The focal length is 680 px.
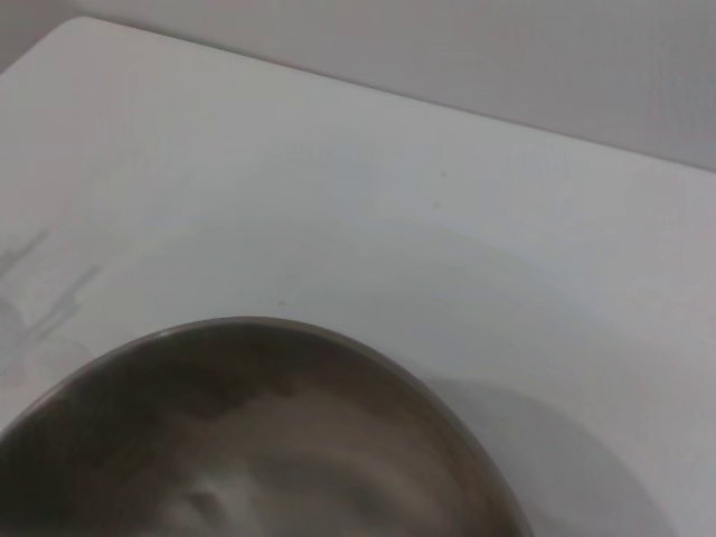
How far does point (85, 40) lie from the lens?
657mm

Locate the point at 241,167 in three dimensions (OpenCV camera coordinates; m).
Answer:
(-0.087, -0.072, 0.475)

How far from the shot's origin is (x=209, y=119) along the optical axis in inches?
20.57

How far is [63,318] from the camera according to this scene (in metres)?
0.434

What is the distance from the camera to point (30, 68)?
2.148 ft

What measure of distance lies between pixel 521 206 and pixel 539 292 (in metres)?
0.060

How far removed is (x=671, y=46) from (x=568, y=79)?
0.063 m

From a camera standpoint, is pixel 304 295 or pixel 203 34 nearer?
pixel 304 295

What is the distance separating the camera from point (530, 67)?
1.288 ft

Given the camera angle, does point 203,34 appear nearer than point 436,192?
No

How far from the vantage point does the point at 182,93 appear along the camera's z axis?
556mm

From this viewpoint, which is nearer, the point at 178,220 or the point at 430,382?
the point at 430,382

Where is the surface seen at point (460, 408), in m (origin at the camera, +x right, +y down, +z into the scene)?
(0.044, 0.064, 0.314)

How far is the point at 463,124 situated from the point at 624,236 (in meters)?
0.135

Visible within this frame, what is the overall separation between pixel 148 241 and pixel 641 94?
315 mm

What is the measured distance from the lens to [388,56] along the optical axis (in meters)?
0.458

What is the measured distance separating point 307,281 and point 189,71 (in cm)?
27.6

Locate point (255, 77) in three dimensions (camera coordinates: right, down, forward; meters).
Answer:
(-0.087, -0.152, 0.537)

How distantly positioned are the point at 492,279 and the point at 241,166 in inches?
8.33

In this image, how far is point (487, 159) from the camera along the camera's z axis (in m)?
0.407

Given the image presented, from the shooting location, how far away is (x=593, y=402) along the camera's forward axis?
0.979 ft
